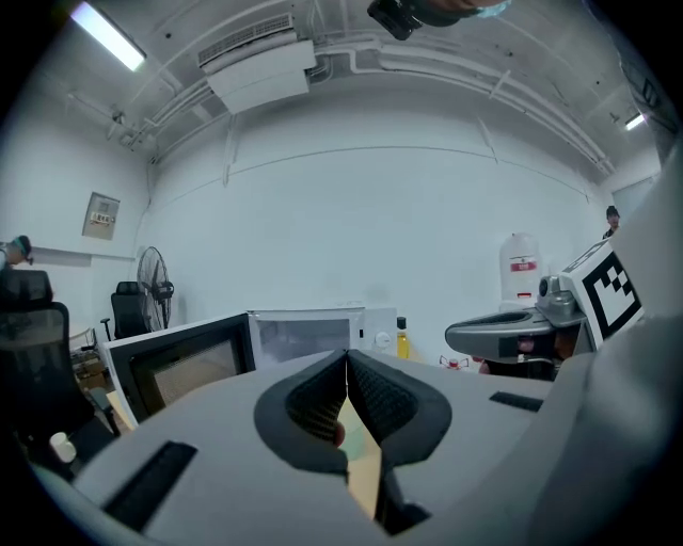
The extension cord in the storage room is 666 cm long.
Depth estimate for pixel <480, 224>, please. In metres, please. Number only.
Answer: 1.016
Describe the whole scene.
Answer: A wide fisheye view shows a white-walled room with pipes, an air conditioning unit and bright lights overhead. A gripper with dark jaws is in the foreground, with a white microwave behind it and another gripper-like device with a black-and-white marker on the right. Black office chairs and a standing fan are on the left, and people are partly visible near the edges.
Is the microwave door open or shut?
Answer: Open
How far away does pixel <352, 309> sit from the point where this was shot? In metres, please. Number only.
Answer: 0.421
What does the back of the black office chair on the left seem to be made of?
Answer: Black mesh
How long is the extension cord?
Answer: The extension cord is 666 cm long.
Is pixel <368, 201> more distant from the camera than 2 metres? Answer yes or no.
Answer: No.
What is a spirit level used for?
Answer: A spirit level is used to check whether a surface is perfectly horizontal or vertical.
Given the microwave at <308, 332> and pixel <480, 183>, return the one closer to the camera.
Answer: microwave at <308, 332>
